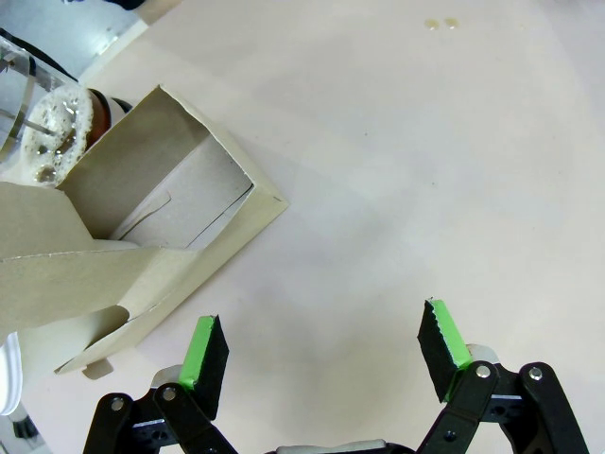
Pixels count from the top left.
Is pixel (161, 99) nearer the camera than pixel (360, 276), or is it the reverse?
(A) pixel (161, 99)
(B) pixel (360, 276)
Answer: (A)
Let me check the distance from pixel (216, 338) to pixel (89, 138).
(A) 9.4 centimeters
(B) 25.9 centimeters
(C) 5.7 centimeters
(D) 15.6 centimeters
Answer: (D)
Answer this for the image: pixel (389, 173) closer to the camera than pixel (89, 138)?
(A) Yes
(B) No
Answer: (B)
